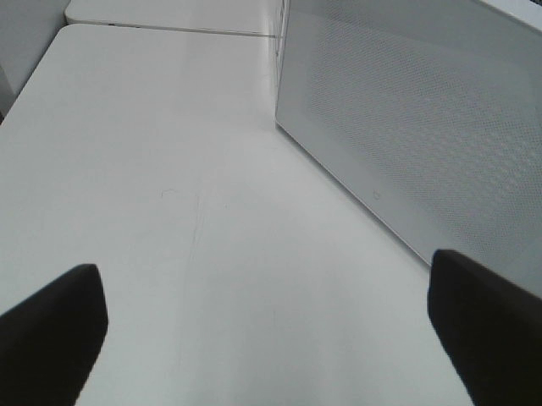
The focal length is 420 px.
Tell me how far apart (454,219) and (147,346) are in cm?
28.2

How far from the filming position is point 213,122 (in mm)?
546

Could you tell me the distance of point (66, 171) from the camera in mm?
472

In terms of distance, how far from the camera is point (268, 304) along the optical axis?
38.2cm

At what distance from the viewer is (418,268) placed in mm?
419

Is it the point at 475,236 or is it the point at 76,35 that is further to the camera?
the point at 76,35

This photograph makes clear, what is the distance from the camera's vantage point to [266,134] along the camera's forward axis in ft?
1.758

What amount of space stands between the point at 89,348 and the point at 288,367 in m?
0.266

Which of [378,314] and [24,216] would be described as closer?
[378,314]

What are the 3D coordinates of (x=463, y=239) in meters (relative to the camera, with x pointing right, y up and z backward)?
(0.169, -0.048, -0.367)

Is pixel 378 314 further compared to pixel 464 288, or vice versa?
pixel 378 314

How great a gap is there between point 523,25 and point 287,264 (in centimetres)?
27.1

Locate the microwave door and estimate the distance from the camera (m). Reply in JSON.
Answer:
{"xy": [423, 127], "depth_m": 0.352}

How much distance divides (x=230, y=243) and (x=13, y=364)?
0.344 metres

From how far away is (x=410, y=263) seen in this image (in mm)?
422

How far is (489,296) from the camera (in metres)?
0.093

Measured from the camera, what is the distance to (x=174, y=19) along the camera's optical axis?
71.7cm

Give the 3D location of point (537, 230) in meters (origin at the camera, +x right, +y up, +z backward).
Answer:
(0.194, -0.033, -0.306)
